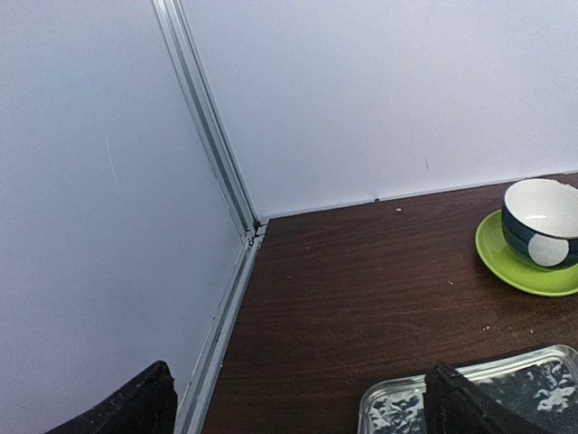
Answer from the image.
For my depth test, please say which of the spot at (243, 245) and the spot at (165, 64) is the farther object.
spot at (243, 245)
Along the viewing direction, how far away is the spot at (128, 341)? Use millimetres. Just the number.
232
Please report the distance between the lens and the spot at (427, 107). Use millimetres. Just the number.
401
How far from the spot at (374, 271) is the spot at (179, 90)? Use millimetres. Just the number.
357
Find the distance between the spot at (165, 64) and the spot at (475, 250). Use millimetres. Just the number.
464
